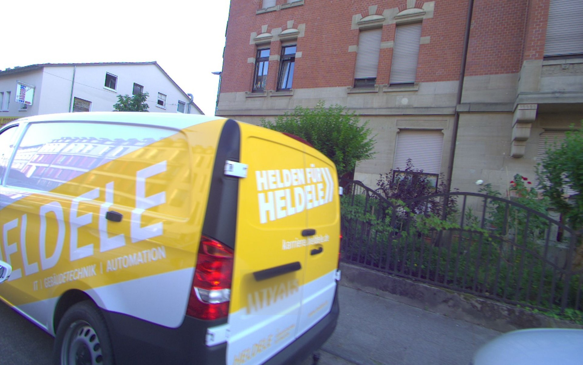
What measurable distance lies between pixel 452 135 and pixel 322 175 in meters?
8.73

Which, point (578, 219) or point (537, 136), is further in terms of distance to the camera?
point (537, 136)

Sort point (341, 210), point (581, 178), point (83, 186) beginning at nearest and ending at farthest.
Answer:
point (83, 186) < point (341, 210) < point (581, 178)

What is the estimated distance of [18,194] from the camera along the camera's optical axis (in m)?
2.32

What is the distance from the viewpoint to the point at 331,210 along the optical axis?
8.33 feet

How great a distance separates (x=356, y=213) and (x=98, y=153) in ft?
12.0

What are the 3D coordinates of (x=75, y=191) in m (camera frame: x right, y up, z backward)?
(-1.47, -0.01, -2.02)

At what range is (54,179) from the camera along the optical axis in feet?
7.17

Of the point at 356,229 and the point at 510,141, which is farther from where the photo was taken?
the point at 510,141

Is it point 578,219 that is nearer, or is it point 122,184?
point 122,184

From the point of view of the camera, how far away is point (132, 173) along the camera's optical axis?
174cm

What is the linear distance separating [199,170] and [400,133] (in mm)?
10267

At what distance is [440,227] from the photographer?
4180 millimetres

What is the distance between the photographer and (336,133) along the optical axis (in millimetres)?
4967

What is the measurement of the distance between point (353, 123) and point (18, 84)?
1123 inches

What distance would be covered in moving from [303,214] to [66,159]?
1.75m

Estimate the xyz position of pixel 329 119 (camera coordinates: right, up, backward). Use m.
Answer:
(0.62, 1.16, -5.11)

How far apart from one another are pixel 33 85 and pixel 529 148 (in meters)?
31.8

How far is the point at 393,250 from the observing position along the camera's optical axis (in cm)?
472

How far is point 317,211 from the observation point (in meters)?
2.28

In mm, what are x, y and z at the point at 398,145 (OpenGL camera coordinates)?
(3706, 1531, -10524)

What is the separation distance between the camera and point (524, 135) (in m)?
7.95

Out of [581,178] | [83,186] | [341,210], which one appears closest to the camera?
[83,186]
